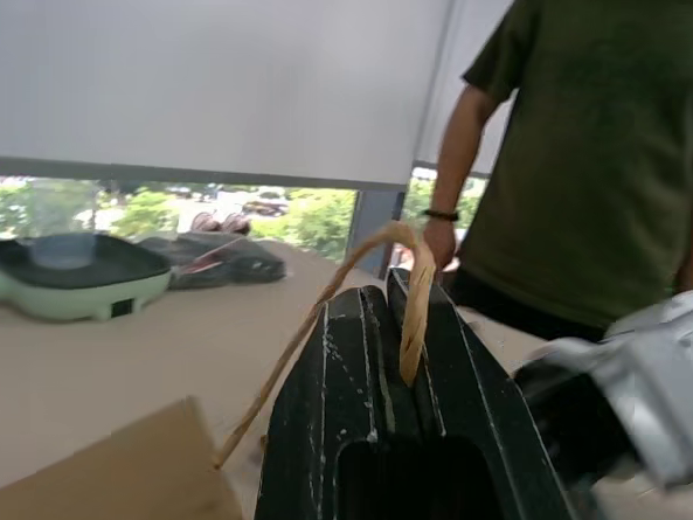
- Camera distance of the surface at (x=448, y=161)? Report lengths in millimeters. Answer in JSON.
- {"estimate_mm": 912}
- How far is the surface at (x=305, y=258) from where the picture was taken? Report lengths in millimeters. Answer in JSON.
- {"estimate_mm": 875}
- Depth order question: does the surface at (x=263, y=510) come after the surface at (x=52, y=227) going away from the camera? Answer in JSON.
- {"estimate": false}
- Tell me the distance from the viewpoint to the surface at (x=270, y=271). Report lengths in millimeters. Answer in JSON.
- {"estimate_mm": 676}
